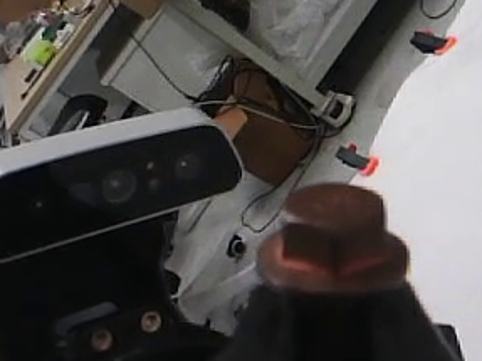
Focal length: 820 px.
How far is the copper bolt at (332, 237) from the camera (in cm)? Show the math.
Physical span ≈ 1.4 cm
Endpoints: (332, 185), (332, 292)
Apparent span = 292 - 185 = 107 px
Depth = focal length · physical span / apparent span = 820 · 1.4 / 107 = 10.7 cm
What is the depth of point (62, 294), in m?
0.200
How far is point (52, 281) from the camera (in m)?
0.198
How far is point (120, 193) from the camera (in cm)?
19.0
